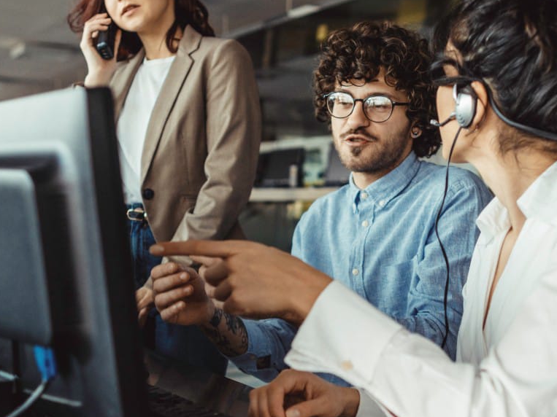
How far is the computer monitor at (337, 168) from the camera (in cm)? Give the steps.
Opposite edges: (333, 144), (325, 185)
Physical size ~ 29.8 cm
Size in the image = sqrt((333 - 325)**2 + (185 - 144)**2) = 42 px
Focal length ~ 720 px
Distance = focal length * physical size / size in the image = 720 * 29.8 / 42 = 510.9 cm
